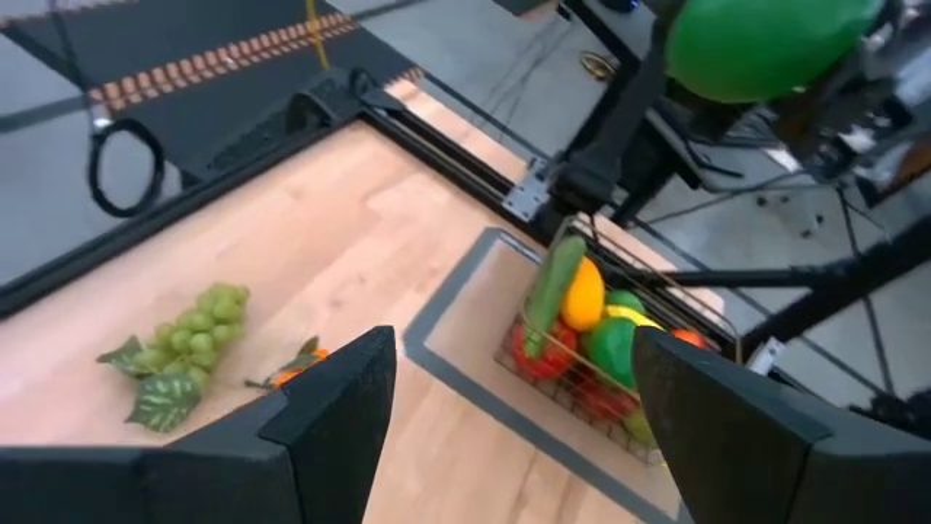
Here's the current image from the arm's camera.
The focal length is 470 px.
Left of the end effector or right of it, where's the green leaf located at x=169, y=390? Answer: Left.
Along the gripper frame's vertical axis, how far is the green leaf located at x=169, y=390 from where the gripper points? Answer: 17.7 centimeters down.
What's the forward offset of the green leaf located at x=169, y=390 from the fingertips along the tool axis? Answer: About 23.6 centimeters.
